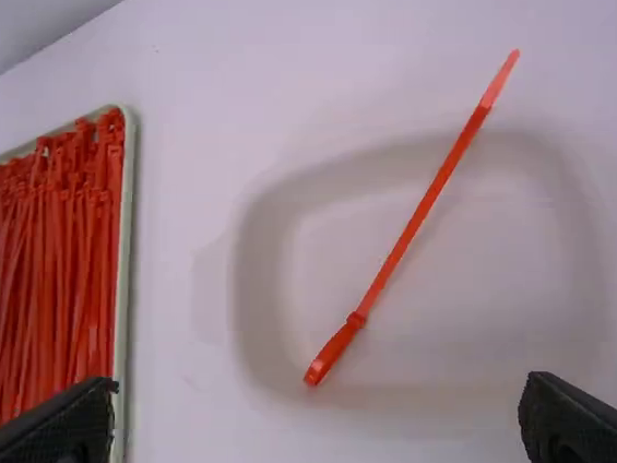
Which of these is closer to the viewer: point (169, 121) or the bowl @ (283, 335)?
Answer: bowl @ (283, 335)
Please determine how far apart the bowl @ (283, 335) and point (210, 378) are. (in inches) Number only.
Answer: 2.6
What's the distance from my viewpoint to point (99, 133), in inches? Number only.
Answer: 15.1
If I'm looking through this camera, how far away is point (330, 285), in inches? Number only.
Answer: 10.1
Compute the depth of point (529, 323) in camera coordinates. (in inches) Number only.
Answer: 7.9
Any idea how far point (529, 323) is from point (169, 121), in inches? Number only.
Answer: 12.1
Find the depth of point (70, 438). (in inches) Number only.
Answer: 3.1
